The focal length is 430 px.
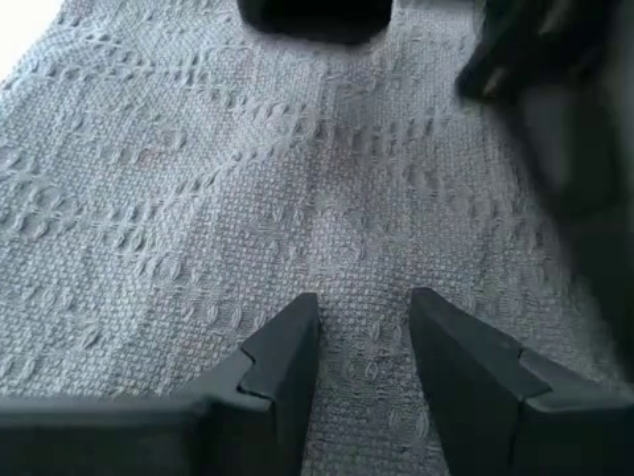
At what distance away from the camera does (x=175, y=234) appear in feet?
0.37

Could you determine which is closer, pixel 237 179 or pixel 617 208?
pixel 617 208

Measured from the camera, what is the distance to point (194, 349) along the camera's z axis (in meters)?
0.10

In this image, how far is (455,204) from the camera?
0.12 metres

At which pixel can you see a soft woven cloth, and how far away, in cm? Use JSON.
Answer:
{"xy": [235, 210], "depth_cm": 11.6}

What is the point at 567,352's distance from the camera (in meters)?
0.10

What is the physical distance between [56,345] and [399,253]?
8.6 cm

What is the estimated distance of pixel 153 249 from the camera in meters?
0.11

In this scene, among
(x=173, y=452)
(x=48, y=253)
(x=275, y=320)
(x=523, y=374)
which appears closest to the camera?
(x=173, y=452)

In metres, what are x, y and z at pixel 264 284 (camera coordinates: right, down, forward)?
(-0.013, 0.012, 0.107)

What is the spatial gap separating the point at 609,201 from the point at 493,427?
54 millimetres

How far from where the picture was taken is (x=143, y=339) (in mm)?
101

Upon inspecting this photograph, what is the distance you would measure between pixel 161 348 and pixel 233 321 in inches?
0.68

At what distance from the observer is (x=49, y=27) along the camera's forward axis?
0.16 metres

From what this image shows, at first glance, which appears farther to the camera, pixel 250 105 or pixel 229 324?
pixel 250 105

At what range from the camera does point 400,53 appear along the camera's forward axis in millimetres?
148

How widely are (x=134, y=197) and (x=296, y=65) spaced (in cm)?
6.9

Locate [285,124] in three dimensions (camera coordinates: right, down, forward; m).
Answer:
(-0.009, -0.035, 0.132)
